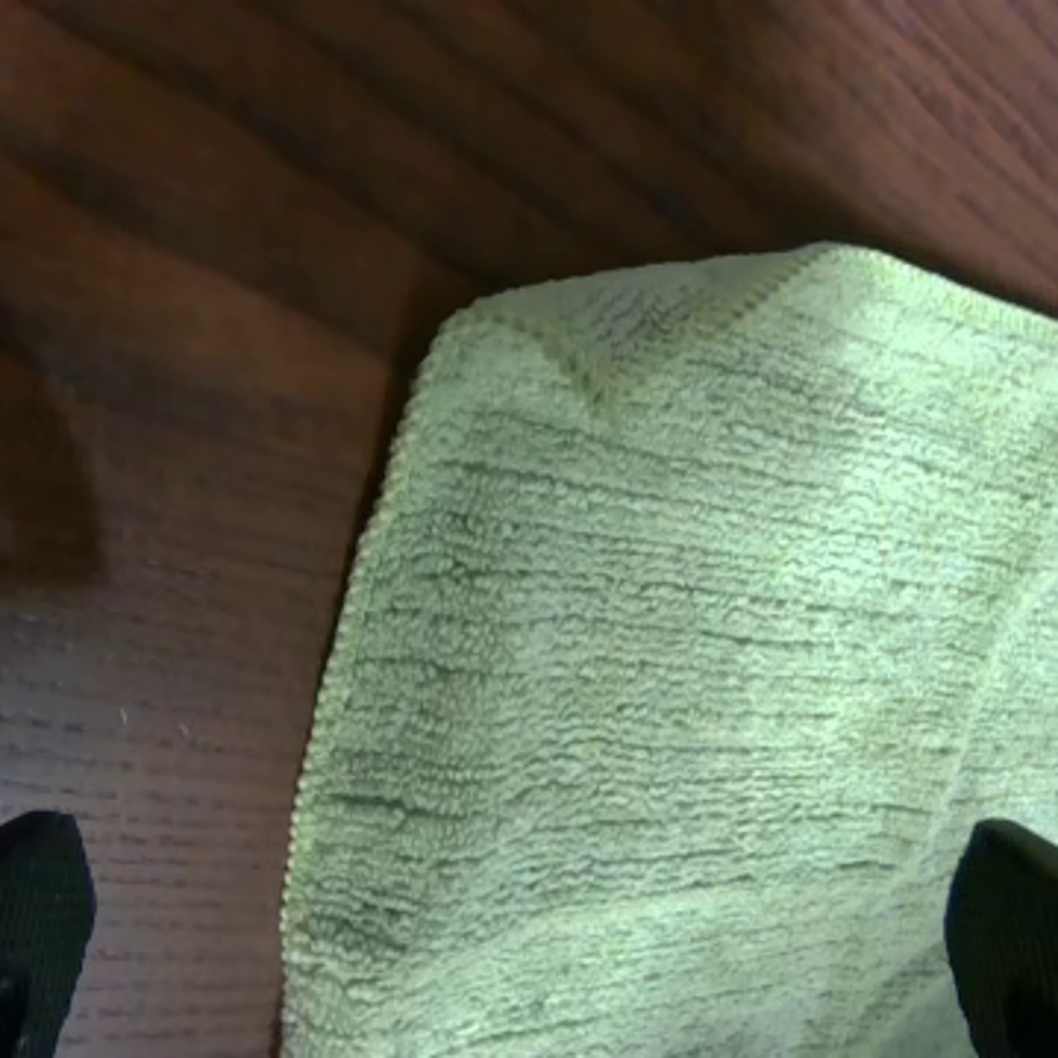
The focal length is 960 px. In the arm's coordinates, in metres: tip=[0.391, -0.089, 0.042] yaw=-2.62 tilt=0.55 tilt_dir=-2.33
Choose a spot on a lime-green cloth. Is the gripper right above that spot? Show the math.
Lime-green cloth: pixel (839, 574)
Spot straight below the gripper: (318, 669)
Error right in the picture ≈ 0.093 m
Error up in the picture ≈ 0.002 m
Picture right, in the arm's axes = (cos(yaw), sin(yaw)) = (cos(-2.62), sin(-2.62)) = (-0.867, -0.498)
Picture up, in the arm's axes = (-sin(yaw), cos(yaw)) = (0.498, -0.867)
Move = error right × picture right + error up × picture up = 0.093 × (-0.867, -0.498) + 0.002 × (0.498, -0.867) = (-0.080, -0.048) m
Goal = tip + move = (0.391, -0.089) + (-0.080, -0.048) = (0.311, -0.137) m
Length of the move = √((-0.080)² + (-0.048)²) = 0.093 m
Lined up (within 0.02 m)? 0.093 ≥ 0.02, so no
